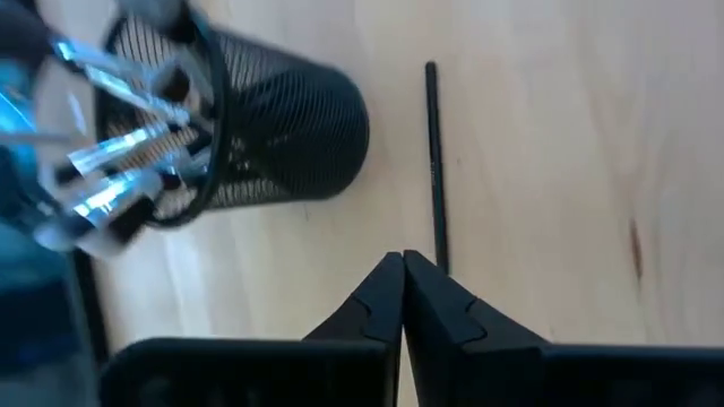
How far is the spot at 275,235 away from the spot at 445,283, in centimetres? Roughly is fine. I get 19 centimetres.
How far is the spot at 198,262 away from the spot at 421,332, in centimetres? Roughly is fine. I get 28 centimetres.
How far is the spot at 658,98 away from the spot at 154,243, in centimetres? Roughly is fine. I get 38 centimetres.
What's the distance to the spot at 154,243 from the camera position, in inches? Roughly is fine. I'd estimate 13 inches.
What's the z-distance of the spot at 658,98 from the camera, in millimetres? Depth: 138 millimetres.
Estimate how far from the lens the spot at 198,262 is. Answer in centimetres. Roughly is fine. 31 centimetres, roughly.
